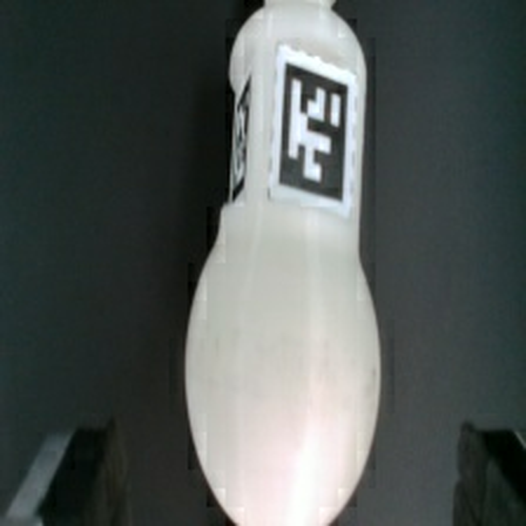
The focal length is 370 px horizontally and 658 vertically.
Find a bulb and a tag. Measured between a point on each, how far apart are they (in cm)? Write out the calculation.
Bulb: at (282, 353), depth ≈ 9.4 cm
Tag: at (313, 130), depth ≈ 10.6 cm
Gap in the image plane ≈ 3.5 cm
Depth gap = 10.6 - 9.4 = 1.2 cm
Total distance = √(gap in the image plane² + depth gap²) = √(3.5² + 1.2²) = 3.7 cm
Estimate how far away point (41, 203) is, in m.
0.145
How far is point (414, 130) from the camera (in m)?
0.150
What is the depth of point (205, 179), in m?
0.147
